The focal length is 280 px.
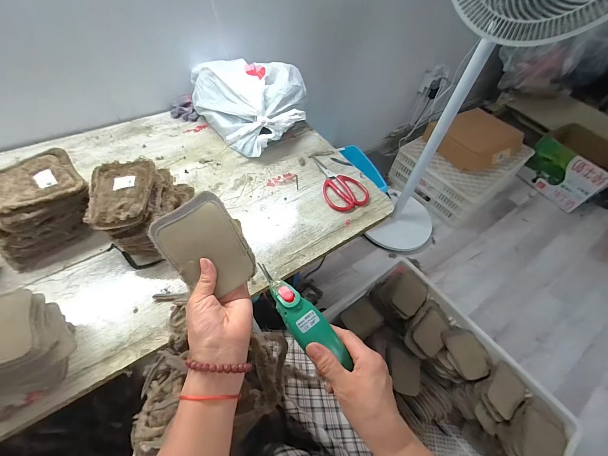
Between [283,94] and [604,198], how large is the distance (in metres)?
1.80

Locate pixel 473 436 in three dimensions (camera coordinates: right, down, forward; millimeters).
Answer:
(490, 602, 820)

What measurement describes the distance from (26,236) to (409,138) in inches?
61.25

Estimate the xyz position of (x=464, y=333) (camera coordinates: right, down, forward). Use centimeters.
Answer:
(46.5, 30.6, 82.7)

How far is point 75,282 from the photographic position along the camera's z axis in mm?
478

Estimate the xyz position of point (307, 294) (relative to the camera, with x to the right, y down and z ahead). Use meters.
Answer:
(0.013, 0.253, 1.085)

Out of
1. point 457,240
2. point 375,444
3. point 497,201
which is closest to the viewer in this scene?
point 375,444

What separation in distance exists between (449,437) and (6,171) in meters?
1.21

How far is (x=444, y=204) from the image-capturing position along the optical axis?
1.33m

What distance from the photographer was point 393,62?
4.888 feet

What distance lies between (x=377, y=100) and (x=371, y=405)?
1.65 metres

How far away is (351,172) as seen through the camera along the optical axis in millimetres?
704

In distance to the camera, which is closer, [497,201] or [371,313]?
[371,313]

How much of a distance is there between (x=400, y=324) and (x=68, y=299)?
839mm

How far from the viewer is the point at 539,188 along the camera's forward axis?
5.255 ft

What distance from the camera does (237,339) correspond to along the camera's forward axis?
313 mm

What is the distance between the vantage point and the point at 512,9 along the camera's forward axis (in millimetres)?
589

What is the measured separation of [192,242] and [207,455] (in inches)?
8.66

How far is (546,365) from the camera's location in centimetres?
93.6

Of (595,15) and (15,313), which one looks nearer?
(15,313)

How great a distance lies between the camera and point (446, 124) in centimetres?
91.5

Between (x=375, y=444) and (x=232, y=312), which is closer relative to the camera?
(x=375, y=444)

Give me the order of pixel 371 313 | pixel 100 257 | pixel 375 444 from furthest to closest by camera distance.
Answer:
1. pixel 371 313
2. pixel 100 257
3. pixel 375 444
